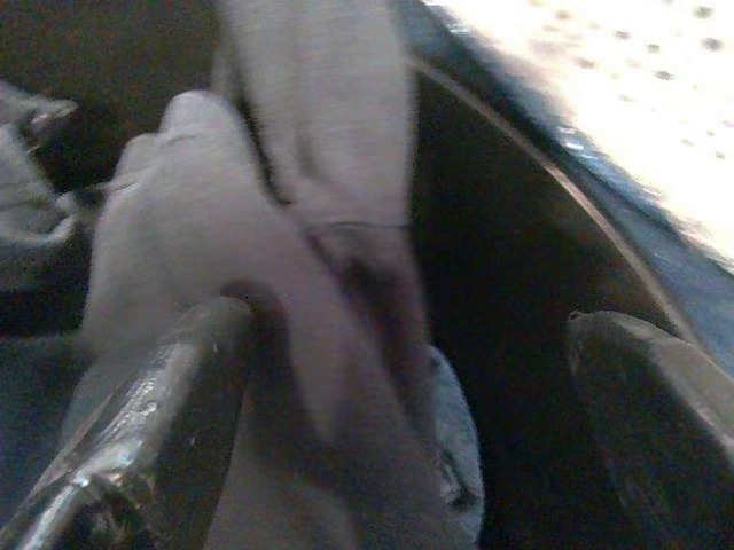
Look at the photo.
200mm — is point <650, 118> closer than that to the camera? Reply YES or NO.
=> YES
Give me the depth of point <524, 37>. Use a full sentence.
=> Measured from the camera, point <524, 37> is 137mm away.
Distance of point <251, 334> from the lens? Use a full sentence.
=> Along the camera's viewing axis, point <251, 334> is 93mm out.
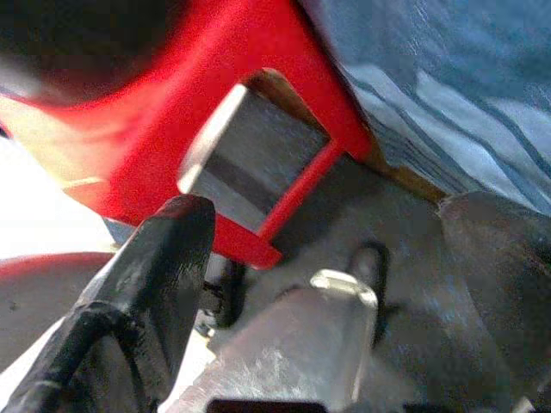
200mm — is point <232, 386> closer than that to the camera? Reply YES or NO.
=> YES
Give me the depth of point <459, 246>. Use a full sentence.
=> Measured from the camera, point <459, 246> is 95mm away.
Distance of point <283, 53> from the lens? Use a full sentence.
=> Along the camera's viewing axis, point <283, 53> is 338mm out.
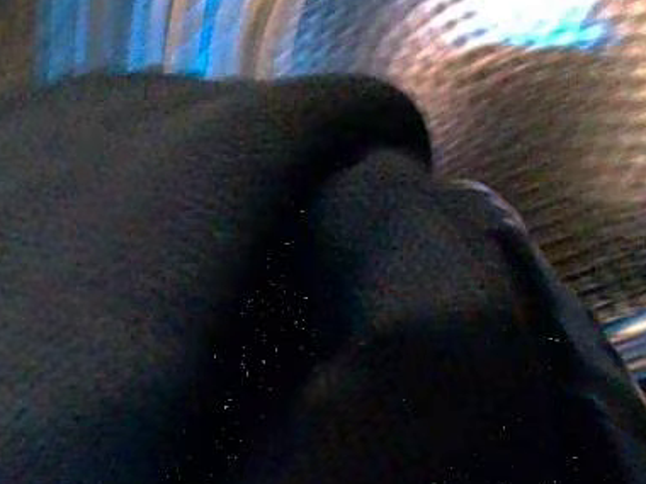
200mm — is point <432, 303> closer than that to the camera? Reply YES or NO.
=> YES
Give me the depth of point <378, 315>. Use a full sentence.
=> Measured from the camera, point <378, 315> is 64mm away.
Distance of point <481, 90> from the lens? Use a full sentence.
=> Along the camera's viewing axis, point <481, 90> is 450mm out.
